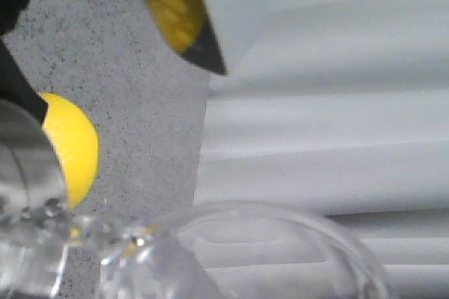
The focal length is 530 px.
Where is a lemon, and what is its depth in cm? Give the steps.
Location: (69, 128)
Endpoints: (58, 95), (89, 187)
Span in the image = sqrt((89 - 58)^2 + (187 - 95)^2) = 97 px
True span: about 5.6 cm
Distance = focal length * true span / span in the image = 530 * 5.6 / 97 = 30.6 cm
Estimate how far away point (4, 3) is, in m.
0.118
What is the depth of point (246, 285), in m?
0.112
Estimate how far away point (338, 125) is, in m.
0.701
